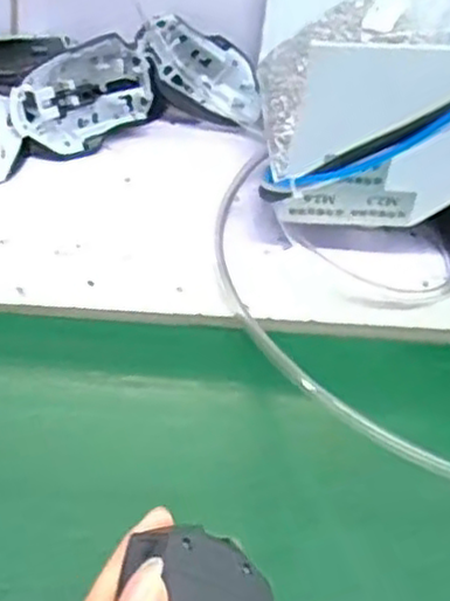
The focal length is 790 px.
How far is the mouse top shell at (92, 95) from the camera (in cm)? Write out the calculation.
Endpoints: (19, 134), (149, 64)
Real span ≈ 11.1 cm
Apparent span = √((149 - 19)² + (134 - 64)²) = 148 px
Distance from the camera = focal length · real span / apparent span = 790 · 11.1 / 148 = 59.2 cm
